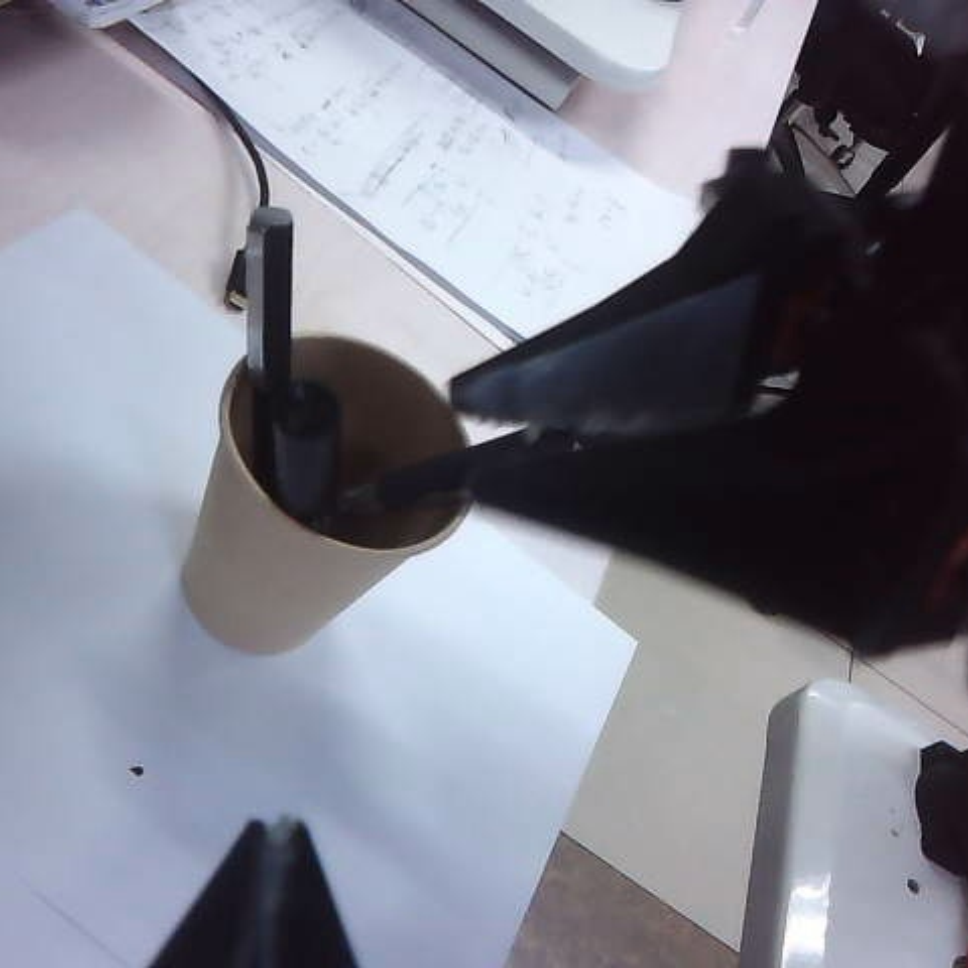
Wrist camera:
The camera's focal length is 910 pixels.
**Question:** Find: distance between gripper tips and the paper cup at [293, 573]. Measure in millimetres. Don't use digits.
**Answer:** One hundred fifty-four millimetres.

